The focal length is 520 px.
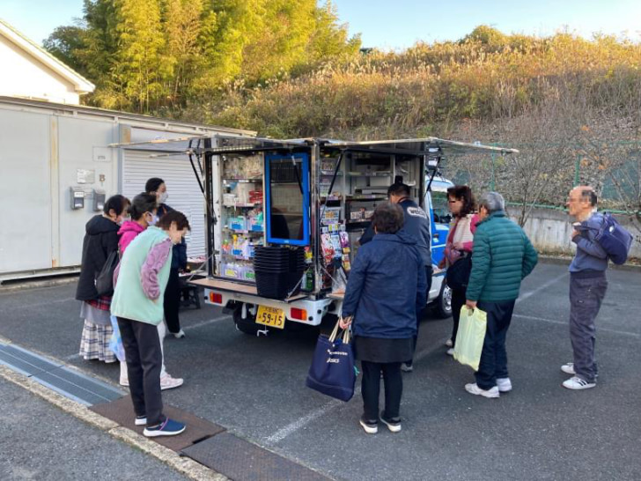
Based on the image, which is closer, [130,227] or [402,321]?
[402,321]

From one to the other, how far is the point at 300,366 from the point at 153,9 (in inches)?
739

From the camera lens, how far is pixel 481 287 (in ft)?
14.0

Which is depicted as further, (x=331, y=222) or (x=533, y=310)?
(x=533, y=310)

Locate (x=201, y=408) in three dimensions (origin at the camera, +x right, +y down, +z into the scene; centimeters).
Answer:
(-96, 135, 423)

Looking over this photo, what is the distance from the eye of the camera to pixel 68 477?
320 cm

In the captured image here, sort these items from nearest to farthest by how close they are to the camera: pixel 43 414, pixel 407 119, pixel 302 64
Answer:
pixel 43 414
pixel 407 119
pixel 302 64

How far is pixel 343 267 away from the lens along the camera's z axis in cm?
547

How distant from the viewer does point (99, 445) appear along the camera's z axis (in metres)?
3.58

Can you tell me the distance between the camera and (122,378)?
4633 mm

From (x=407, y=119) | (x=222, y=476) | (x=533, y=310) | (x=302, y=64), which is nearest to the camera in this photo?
(x=222, y=476)

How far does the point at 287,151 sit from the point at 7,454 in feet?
11.3

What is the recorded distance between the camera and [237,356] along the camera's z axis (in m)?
5.50

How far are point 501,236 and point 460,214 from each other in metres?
1.05

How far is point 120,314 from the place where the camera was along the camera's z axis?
363 centimetres

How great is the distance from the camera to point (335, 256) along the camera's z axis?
17.5 ft

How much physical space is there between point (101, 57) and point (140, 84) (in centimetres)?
178

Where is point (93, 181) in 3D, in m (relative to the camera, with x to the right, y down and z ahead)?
(-4.04, -1.06, 9.34)

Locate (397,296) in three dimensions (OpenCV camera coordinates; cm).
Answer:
(53, 39, 362)

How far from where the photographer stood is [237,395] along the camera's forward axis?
4484 mm

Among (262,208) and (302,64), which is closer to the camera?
(262,208)

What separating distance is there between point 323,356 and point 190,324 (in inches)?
129

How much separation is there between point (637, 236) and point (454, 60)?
40.0ft
